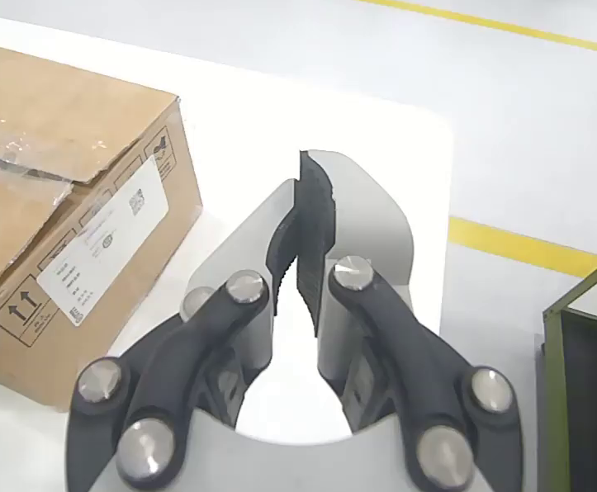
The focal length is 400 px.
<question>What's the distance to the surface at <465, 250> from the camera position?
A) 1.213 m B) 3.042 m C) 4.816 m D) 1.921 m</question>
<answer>A</answer>
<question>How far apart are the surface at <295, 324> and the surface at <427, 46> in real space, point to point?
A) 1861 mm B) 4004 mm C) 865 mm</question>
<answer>A</answer>
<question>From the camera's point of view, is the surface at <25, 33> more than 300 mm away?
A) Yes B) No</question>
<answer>A</answer>
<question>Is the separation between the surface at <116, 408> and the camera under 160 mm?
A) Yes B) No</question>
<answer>A</answer>
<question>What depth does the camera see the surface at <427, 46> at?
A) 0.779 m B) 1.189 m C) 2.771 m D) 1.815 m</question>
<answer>D</answer>
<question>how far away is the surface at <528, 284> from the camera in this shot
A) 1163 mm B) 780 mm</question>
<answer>A</answer>
